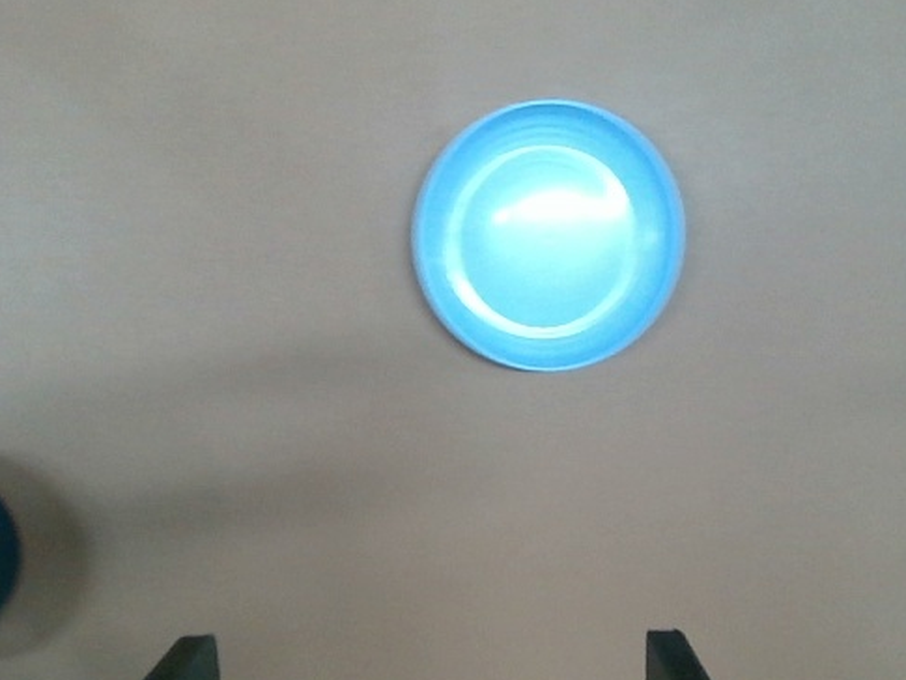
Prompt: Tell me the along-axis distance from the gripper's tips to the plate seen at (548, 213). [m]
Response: 0.400

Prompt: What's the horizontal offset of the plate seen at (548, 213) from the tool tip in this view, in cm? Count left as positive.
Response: -6.5

